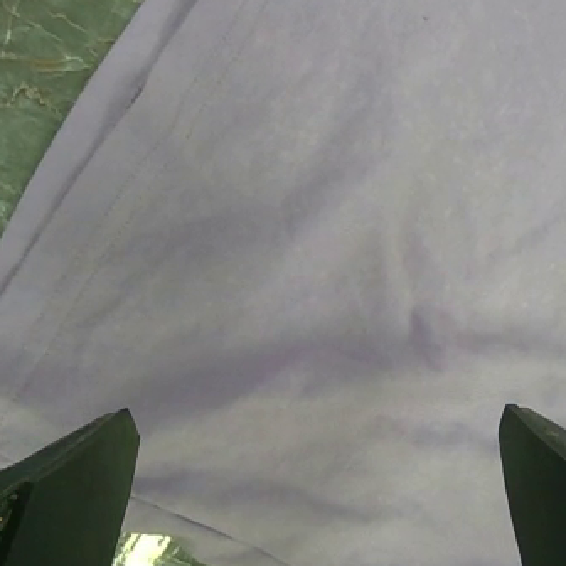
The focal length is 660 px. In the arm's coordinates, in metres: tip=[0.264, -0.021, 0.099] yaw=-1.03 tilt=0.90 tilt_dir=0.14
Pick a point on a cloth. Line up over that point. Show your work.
Cloth: at (374, 191)
Where the gripper would land: (206, 382)
Gap right in the image ≈ 0.066 m
Gap up in the image ≈ 0.069 m
Image right, in the arm's axes = (cos(yaw), sin(yaw)) = (cos(-1.03), sin(-1.03)) = (0.515, -0.857)
Image up, in the arm's axes = (-sin(yaw), cos(yaw)) = (0.857, 0.515)
Move = gap right × image right + gap up × image up = 0.066 × (0.515, -0.857) + 0.069 × (0.857, 0.515) = (0.093, -0.021) m
New position = tip + move = (0.264, -0.021) + (0.093, -0.021) = (0.357, -0.042) m
Length of the move = √(0.093² + (-0.021)²) = 0.095 m
Lined up already (within 0.02 m)? 0.095 ≥ 0.02, so no
